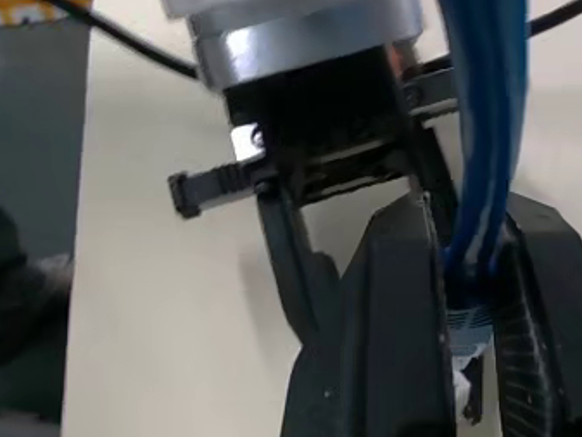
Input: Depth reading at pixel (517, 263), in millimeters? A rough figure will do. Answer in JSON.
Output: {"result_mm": 73}
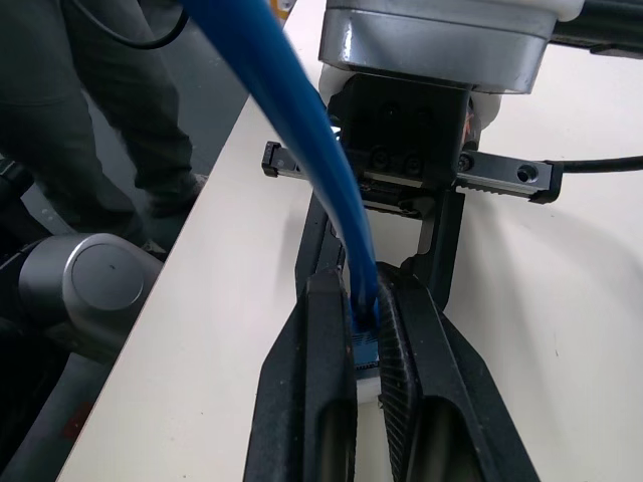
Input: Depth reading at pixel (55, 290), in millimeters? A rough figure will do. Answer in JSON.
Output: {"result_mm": 302}
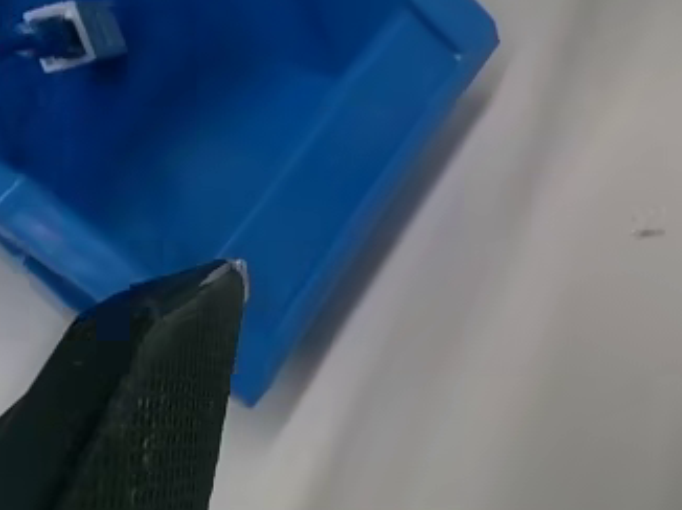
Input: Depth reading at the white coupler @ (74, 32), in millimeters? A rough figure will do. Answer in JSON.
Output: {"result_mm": 274}
